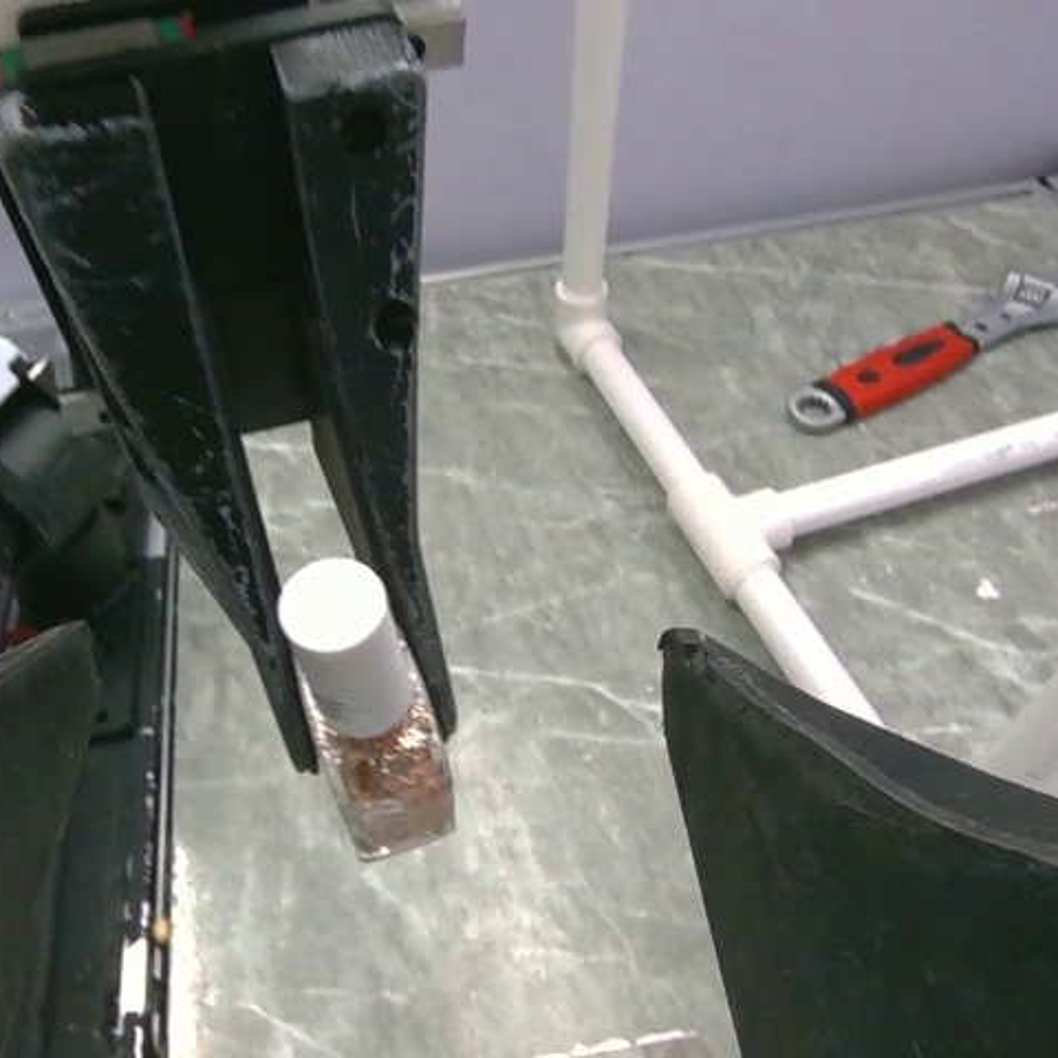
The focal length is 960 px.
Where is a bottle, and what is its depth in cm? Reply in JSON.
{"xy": [360, 684], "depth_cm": 14.1}
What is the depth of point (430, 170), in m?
0.696
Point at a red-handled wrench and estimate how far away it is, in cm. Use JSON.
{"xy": [1034, 303], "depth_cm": 61.9}
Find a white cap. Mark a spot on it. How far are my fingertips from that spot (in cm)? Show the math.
Where the fingertips would meet: at (370, 645), depth ≈ 14.9 cm
White cap: at (333, 607), depth ≈ 13.5 cm
Forward = object depth - fingertip depth = 13.5 - 14.9 = -1.4 cm
Right of the fingertips ≈ -0.5 cm
Down from the fingertips ≈ -0.7 cm
Total distance = √(forward² + right² + down²) = √((-1.4)² + (-0.5)² + (-0.7)²) = 1.6 cm
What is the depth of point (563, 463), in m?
0.584
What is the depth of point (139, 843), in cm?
45.7
